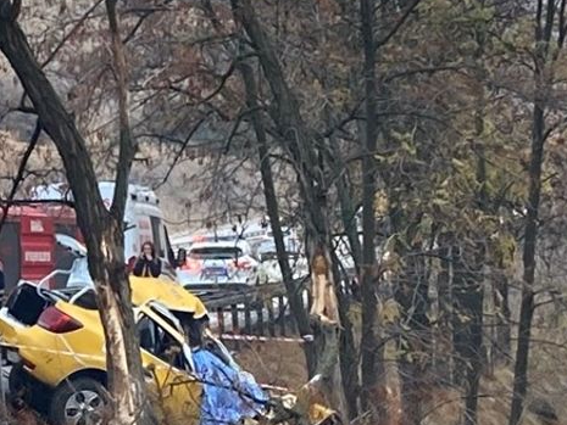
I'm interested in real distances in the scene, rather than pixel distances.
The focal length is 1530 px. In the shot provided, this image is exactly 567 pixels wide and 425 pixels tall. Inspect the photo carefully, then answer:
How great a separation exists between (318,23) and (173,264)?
434 inches

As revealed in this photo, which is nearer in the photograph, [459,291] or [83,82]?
[83,82]

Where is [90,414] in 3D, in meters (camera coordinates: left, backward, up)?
(1.70, -13.53, -1.79)

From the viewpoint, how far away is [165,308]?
560 inches

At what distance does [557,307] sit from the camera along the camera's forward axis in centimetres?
2211

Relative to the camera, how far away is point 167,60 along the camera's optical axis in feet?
54.3

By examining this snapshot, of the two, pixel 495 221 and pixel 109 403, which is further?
pixel 495 221

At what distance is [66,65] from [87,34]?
59.5 inches

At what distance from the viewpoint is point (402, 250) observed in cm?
1868

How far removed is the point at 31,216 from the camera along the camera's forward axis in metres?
29.3

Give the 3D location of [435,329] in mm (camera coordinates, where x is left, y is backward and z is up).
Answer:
(-1810, -18848, -1402)

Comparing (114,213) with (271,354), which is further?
(271,354)

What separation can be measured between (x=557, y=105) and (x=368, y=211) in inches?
141

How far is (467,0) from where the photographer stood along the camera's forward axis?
19767 mm

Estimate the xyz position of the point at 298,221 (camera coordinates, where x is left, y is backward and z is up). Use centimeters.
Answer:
(-17, -1877, -10)

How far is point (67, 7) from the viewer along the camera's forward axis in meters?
13.3

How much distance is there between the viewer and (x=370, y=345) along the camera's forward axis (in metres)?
16.2

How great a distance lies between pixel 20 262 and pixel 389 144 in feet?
39.9

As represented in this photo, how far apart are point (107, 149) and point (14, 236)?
13.7m

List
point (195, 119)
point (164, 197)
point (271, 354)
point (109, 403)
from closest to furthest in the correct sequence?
point (109, 403) → point (195, 119) → point (271, 354) → point (164, 197)

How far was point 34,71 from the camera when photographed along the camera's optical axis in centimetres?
1137

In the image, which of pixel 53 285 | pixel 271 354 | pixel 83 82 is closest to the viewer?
pixel 83 82

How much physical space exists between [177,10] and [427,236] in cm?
492
